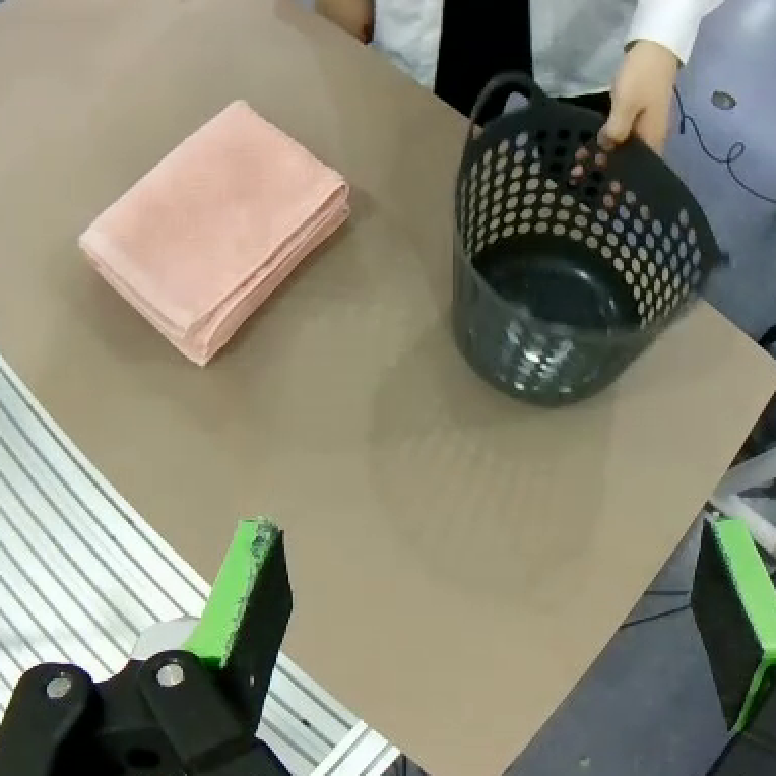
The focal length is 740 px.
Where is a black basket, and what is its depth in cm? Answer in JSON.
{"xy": [586, 246], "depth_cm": 79.5}
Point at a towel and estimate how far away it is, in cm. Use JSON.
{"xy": [202, 240], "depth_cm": 72.0}
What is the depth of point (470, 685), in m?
0.656
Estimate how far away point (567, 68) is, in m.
0.891
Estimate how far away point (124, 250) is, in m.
0.700
